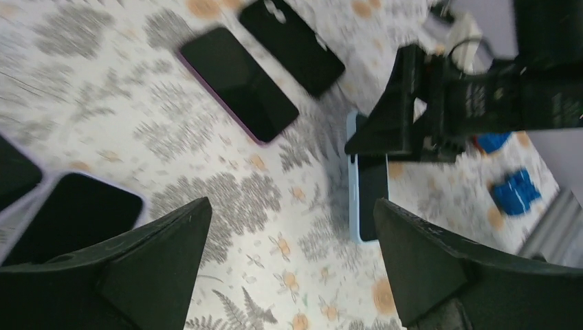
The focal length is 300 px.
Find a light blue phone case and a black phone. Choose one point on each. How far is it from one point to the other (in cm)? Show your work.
Light blue phone case: at (350, 120), depth ≈ 34.0 cm
Black phone: at (225, 69), depth ≈ 33.5 cm
Gap across the image ≈ 15.4 cm
Depth gap = 34.0 − 33.5 = 0.5 cm
Straight-line distance = √(gap across the image² + depth gap²) = √(15.4² + 0.5²) = 15.4 cm
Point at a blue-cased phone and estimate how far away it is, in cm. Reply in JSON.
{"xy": [369, 173], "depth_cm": 33.4}
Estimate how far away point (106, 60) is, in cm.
29.1
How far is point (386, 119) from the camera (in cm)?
28.9
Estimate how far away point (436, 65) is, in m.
0.273
